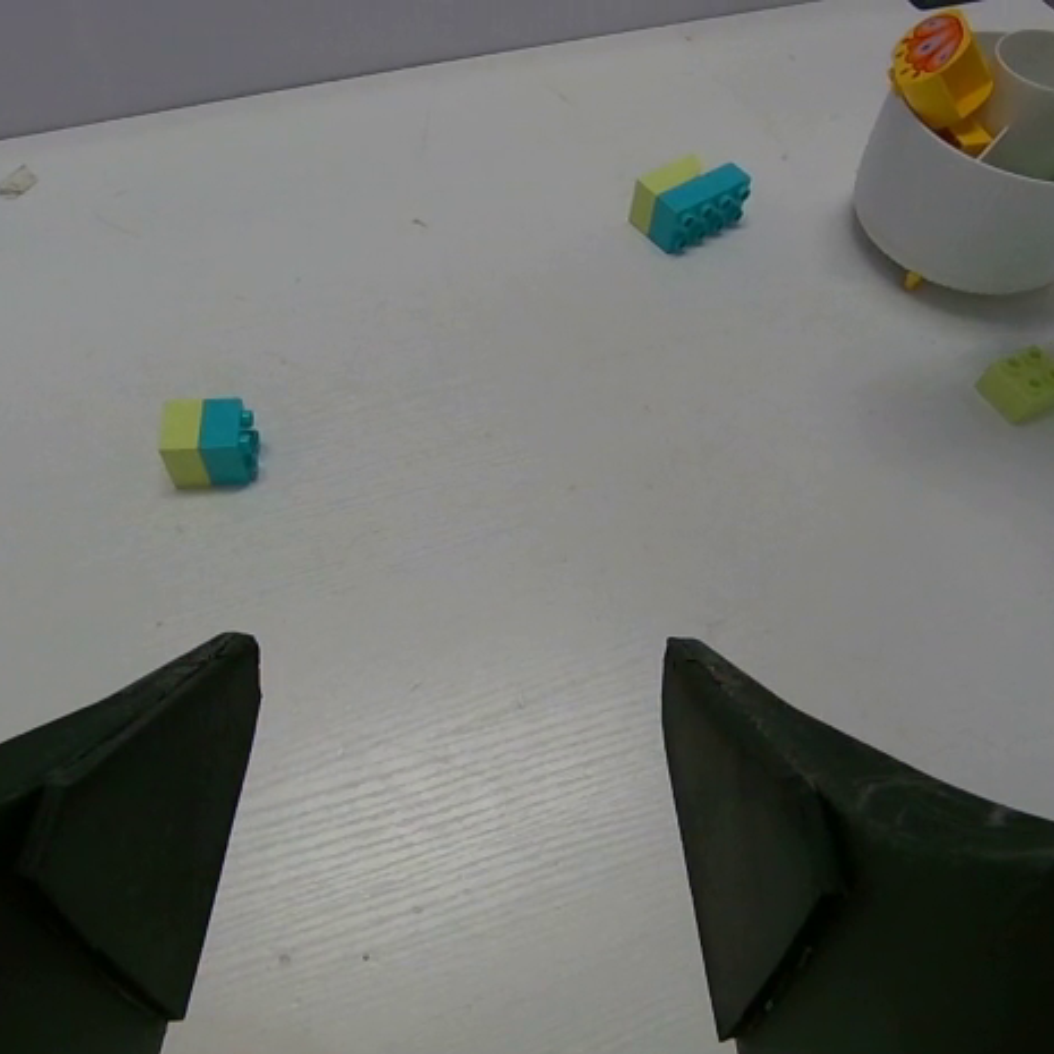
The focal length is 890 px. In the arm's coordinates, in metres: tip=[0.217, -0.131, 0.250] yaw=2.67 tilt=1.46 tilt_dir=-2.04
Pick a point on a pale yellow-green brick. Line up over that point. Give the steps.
Pale yellow-green brick: pixel (180, 454)
Going straight down, the gripper lands at: (441, 929)
Error right in the picture ≈ -0.137 m
Error up in the picture ≈ 0.210 m
Picture right, in the arm's axes = (cos(yaw), sin(yaw)) = (cos(2.67), sin(2.67)) = (-0.891, 0.454)
Picture up, in the arm's axes = (-sin(yaw), cos(yaw)) = (-0.454, -0.891)
Move = error right × picture right + error up × picture up = -0.137 × (-0.891, 0.454) + 0.210 × (-0.454, -0.891) = (0.027, -0.249) m
Target = tip + move = (0.217, -0.131) + (0.027, -0.249) = (0.244, -0.380) m
Distance to move = √(0.027² + (-0.249)²) = 0.250 m
Lined up already (within 0.02 m)? 0.250 ≥ 0.02, so no
